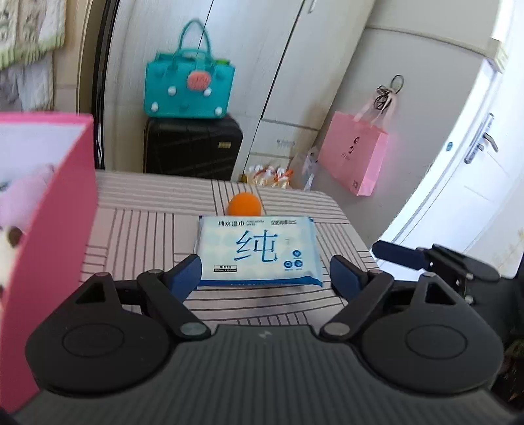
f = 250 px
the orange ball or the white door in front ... The orange ball
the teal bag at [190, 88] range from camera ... 69.4 centimetres
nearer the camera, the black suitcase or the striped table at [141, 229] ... The striped table
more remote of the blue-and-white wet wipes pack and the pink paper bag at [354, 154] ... The pink paper bag
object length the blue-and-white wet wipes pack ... 12.2 centimetres
